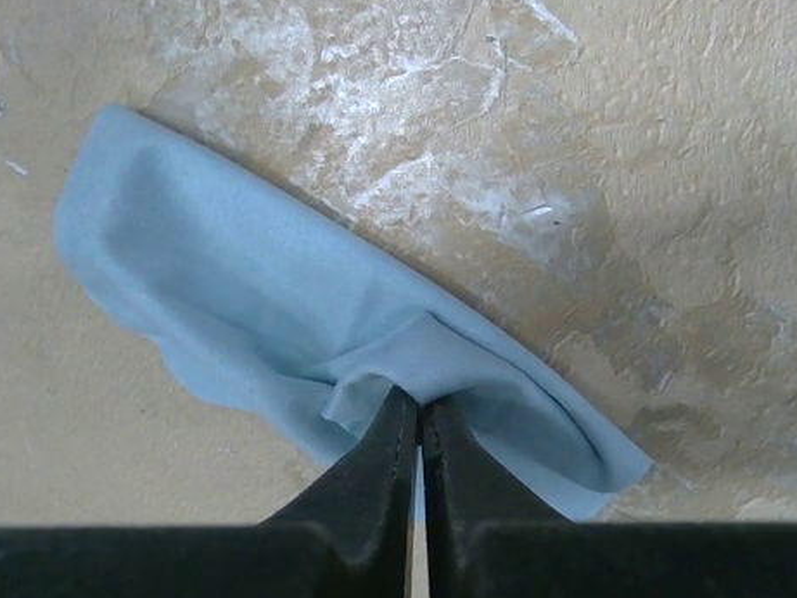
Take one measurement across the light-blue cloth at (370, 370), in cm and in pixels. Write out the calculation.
Real size ≈ 14.1 cm
Edge pixels: (65, 191), (602, 507)
Apparent size = √((602 - 65)² + (507 - 191)²) = 623 px
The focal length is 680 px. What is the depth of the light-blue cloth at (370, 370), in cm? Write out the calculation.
Distance from the camera = focal length × real size / apparent size = 680 × 14.1 / 623 = 15.4 cm
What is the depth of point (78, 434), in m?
0.184
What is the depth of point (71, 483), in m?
0.191
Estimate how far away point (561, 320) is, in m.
0.139
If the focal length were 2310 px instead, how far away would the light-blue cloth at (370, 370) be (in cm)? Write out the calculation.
Distance from the camera = focal length × real size / apparent size = 2310 × 14.1 / 623 = 52.3 cm
